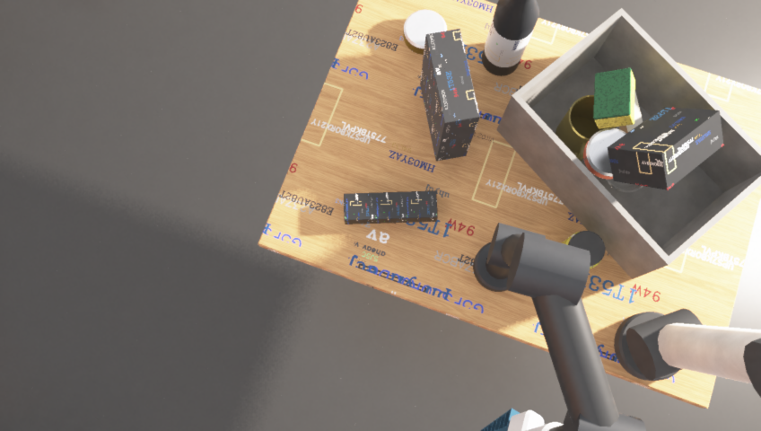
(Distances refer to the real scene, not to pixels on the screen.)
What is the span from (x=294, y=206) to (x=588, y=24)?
1.357m

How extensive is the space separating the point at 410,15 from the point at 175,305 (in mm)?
1139

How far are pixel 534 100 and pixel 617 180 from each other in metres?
0.245

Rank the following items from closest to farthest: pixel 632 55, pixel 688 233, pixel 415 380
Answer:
pixel 688 233 < pixel 632 55 < pixel 415 380

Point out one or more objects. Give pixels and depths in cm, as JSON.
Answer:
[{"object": "can", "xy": [421, 27], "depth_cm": 136.6}, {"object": "sponge", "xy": [614, 98], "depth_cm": 118.4}]

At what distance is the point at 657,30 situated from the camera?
2.211m

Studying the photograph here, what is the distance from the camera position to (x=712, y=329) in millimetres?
986

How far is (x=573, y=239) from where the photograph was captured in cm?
120.2

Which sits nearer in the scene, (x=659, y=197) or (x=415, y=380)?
(x=659, y=197)

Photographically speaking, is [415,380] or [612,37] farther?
[415,380]

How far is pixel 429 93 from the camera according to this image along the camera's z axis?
4.141 ft

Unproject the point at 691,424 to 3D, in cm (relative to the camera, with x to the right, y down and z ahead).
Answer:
(87.1, 58.4, 193.9)

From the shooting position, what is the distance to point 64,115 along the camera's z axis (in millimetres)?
2164

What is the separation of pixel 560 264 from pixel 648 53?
646 mm

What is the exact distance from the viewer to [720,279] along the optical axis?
1.284 m

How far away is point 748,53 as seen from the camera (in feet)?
7.188

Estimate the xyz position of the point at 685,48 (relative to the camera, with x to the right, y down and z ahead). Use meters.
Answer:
(0.967, -0.531, 2.197)

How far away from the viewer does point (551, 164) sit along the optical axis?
4.080ft
